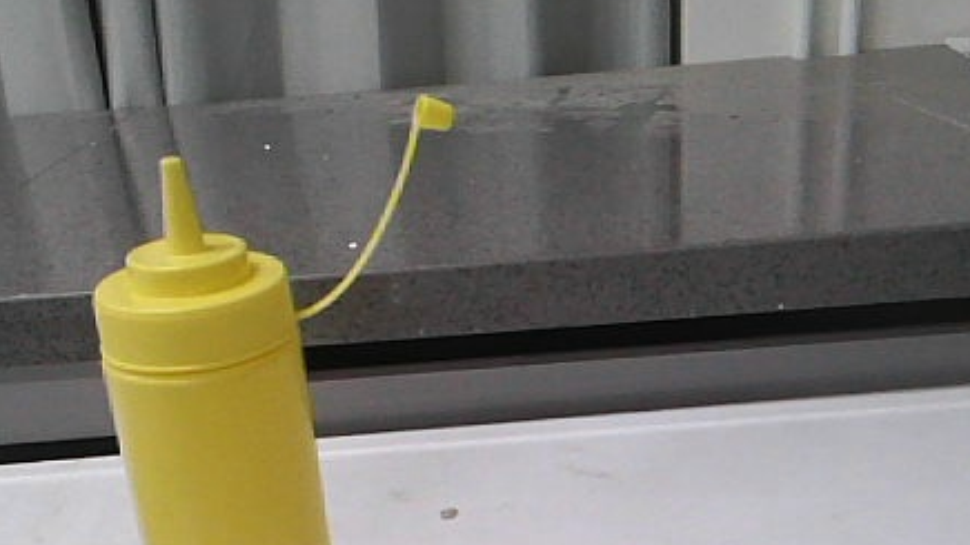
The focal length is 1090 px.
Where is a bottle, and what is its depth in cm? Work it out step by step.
Location: (203, 368)
Edge pixels: (125, 464), (312, 434)
Apparent size = sqrt((312 - 125)**2 + (464 - 434)**2) = 189 px
Actual size ~ 5.9 cm
Depth = focal length * actual size / apparent size = 1090 * 5.9 / 189 = 34.0 cm
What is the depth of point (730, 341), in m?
0.61
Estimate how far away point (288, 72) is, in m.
1.22
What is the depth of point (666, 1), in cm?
114.7
